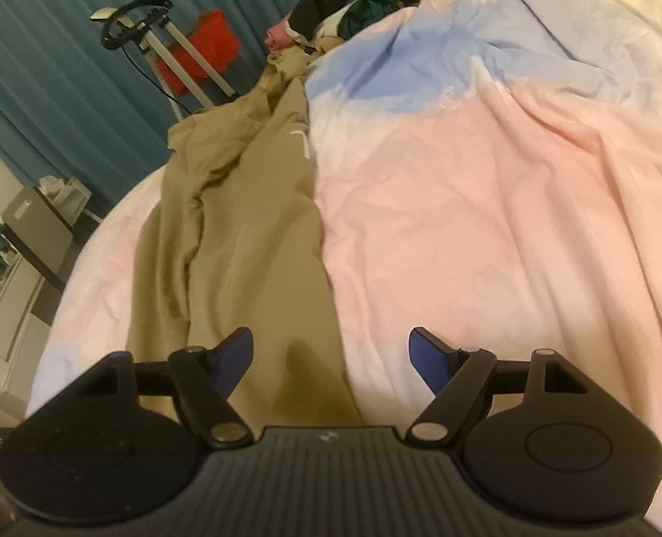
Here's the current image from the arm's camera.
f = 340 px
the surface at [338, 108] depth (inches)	15
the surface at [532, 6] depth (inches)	11
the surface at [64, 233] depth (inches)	48
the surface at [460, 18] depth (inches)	14
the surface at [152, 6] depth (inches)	35
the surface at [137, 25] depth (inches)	29
